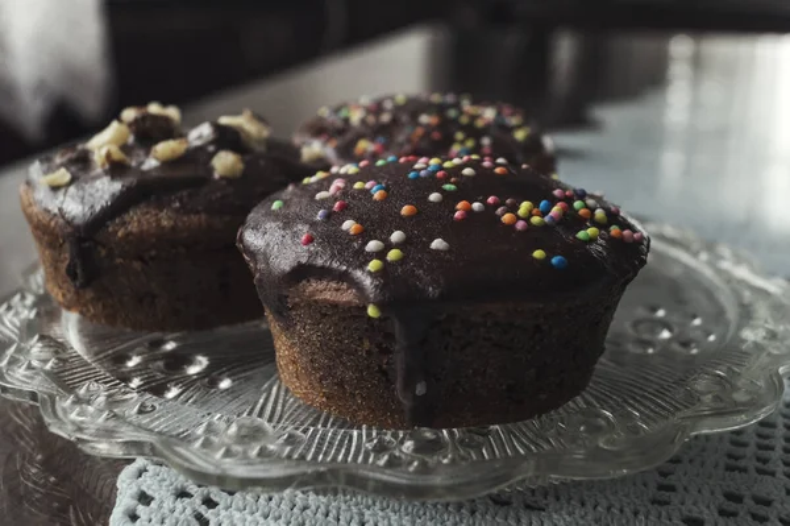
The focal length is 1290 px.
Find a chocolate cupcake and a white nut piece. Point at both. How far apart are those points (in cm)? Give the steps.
Chocolate cupcake: pixel (437, 290), depth ≈ 22.1 cm
White nut piece: pixel (246, 125), depth ≈ 29.6 cm
Gap in the image plane ≈ 5.5 cm
Depth gap = 29.6 - 22.1 = 7.5 cm
Distance = √(gap in the image plane² + depth gap²) = √(5.5² + 7.5²) = 9.3 cm
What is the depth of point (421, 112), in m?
0.335
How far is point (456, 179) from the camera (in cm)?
24.9
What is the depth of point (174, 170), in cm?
27.3
